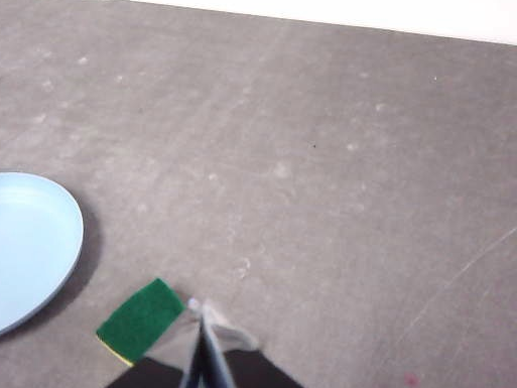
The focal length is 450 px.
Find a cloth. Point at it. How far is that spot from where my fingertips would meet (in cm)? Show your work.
Where the fingertips would meet: pixel (202, 315), depth: about 13.4 cm
Cloth: pixel (138, 321), depth: about 34.9 cm
Forward = object depth - fingertip depth = 34.9 - 13.4 = 21.5 cm
Right of the fingertips: about -4.9 cm
Down from the fingertips: about 4.7 cm
Straight-line distance = sqrt(forward^2 + right^2 + down^2) = sqrt(21.5^2 + (-4.9)^2 + 4.7^2) = 22.5 cm
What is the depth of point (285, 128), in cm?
54.8
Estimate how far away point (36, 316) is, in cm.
40.2
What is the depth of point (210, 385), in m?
0.114
